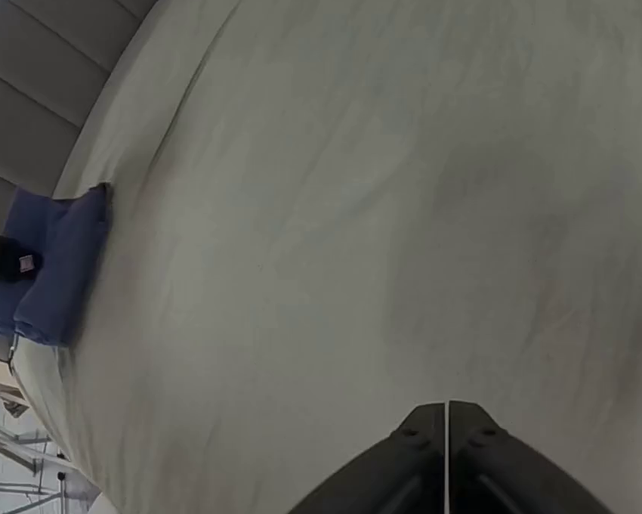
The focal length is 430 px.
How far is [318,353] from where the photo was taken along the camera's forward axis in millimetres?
211

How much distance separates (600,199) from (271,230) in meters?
0.185

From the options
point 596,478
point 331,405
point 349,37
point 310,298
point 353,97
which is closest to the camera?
point 596,478

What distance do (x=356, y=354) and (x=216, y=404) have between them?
4.20 inches

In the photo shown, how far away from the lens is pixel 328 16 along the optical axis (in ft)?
1.040

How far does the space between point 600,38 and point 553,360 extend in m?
0.157

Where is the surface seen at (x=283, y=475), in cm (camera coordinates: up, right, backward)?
(-11.0, -2.4, -20.4)

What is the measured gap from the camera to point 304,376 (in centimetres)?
21.3

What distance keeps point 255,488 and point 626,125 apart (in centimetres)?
25.5

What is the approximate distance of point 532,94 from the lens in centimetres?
17.6

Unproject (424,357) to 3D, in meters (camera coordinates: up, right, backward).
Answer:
(-0.042, 0.042, -0.173)

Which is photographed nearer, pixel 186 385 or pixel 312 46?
pixel 186 385

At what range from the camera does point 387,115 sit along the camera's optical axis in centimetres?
23.2

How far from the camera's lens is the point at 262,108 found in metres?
0.322

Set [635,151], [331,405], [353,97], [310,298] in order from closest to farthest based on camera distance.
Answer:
[635,151] < [331,405] < [310,298] < [353,97]

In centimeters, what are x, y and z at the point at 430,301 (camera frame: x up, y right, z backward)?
(-2.0, 4.6, -18.0)

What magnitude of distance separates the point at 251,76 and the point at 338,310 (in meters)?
0.244

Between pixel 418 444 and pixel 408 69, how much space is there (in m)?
0.216

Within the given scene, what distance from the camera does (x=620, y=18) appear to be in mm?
154

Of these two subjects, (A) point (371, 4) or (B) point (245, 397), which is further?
(A) point (371, 4)

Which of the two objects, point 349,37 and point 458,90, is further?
point 349,37

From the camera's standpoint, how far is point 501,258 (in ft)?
0.537

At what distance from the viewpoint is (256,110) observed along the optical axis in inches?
12.85
